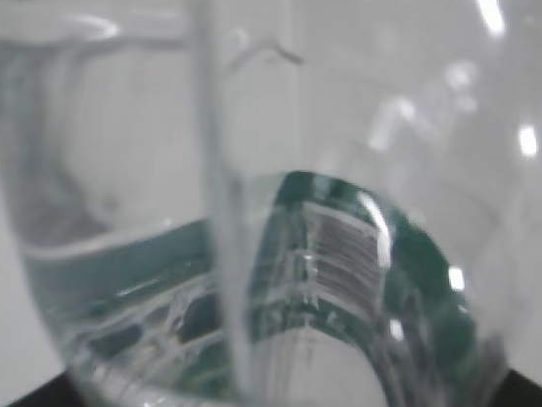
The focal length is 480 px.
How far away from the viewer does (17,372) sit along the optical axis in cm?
30.6

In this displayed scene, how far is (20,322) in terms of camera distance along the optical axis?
31.0 centimetres

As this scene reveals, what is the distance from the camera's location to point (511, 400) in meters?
0.068

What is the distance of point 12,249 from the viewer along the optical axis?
30.2cm

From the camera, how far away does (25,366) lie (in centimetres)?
31.5

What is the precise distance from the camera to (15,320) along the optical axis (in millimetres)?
306

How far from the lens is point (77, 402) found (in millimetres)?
72
